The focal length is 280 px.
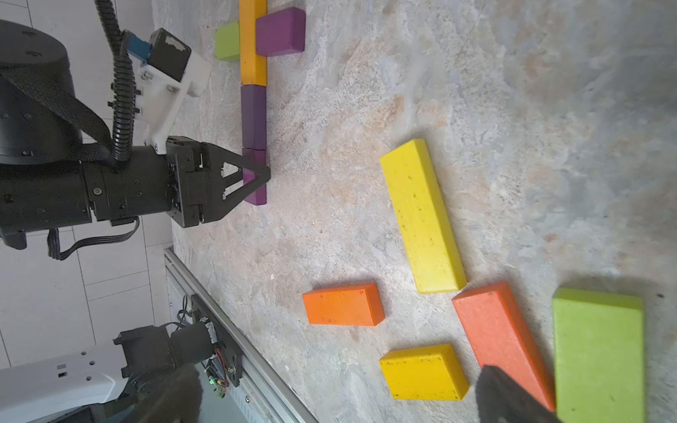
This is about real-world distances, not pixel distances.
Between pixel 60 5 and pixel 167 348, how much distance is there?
2.004 feet

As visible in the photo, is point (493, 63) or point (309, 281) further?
point (309, 281)

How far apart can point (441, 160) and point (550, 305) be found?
0.312 feet

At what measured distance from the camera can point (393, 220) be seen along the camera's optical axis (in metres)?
0.215

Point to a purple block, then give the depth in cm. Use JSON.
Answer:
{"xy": [281, 32], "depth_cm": 25.4}

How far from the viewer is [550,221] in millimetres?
145

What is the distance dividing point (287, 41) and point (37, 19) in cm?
58.7

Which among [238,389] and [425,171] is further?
[238,389]

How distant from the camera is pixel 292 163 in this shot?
29.5 cm

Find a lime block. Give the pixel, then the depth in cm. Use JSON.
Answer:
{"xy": [227, 39], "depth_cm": 32.3}

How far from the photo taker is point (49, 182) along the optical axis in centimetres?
20.7

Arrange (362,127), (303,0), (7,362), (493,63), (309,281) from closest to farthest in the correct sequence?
(493,63) < (362,127) < (303,0) < (309,281) < (7,362)

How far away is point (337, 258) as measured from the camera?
26.5cm

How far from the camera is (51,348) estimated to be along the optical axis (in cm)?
64.2

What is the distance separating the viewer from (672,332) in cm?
12.0

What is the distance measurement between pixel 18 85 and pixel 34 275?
65.1 cm

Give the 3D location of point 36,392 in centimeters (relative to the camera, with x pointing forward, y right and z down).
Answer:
(34.2, -36.9, 20.5)

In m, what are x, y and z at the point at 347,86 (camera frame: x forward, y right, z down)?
(0.229, 0.007, -0.093)

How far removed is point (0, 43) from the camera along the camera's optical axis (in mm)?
162
